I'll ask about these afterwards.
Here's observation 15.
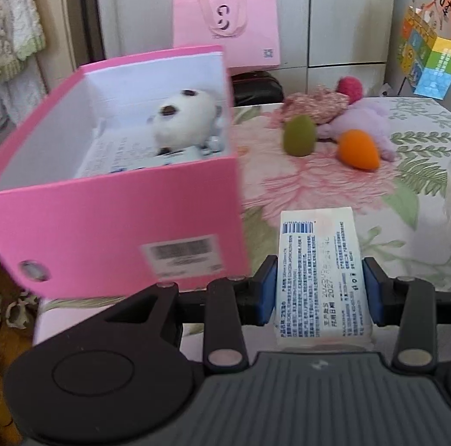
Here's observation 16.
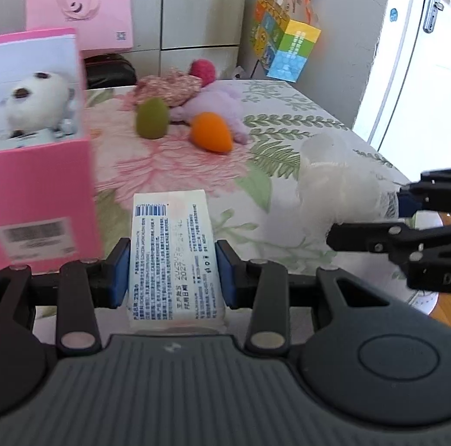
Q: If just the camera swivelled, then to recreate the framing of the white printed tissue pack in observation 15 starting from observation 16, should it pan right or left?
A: left
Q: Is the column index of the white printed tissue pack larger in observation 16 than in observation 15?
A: no
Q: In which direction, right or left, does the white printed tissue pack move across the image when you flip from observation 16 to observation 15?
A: right
